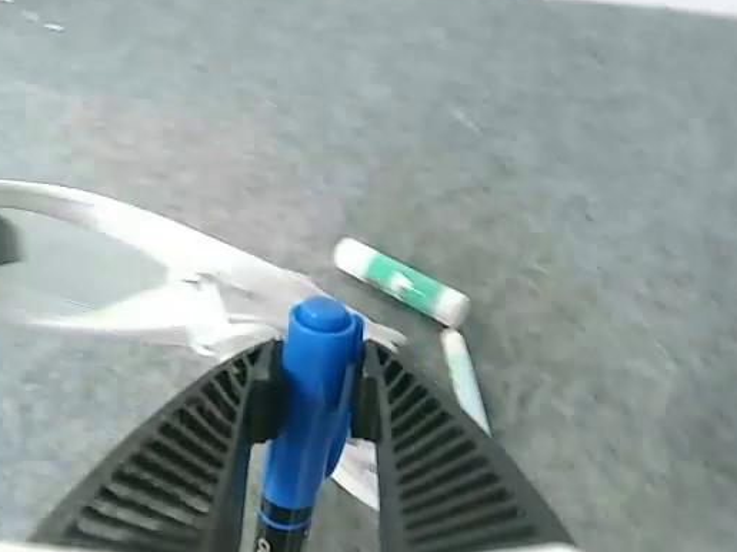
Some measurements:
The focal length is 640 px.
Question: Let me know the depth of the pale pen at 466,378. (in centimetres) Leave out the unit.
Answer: 35.2

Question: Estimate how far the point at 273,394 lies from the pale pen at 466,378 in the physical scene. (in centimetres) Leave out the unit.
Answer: 24.2

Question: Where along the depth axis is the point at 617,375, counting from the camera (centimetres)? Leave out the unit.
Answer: 33.8

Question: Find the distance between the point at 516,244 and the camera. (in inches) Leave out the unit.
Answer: 15.4

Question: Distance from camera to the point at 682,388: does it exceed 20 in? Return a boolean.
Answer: False

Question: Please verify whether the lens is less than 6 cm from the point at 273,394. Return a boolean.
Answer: False

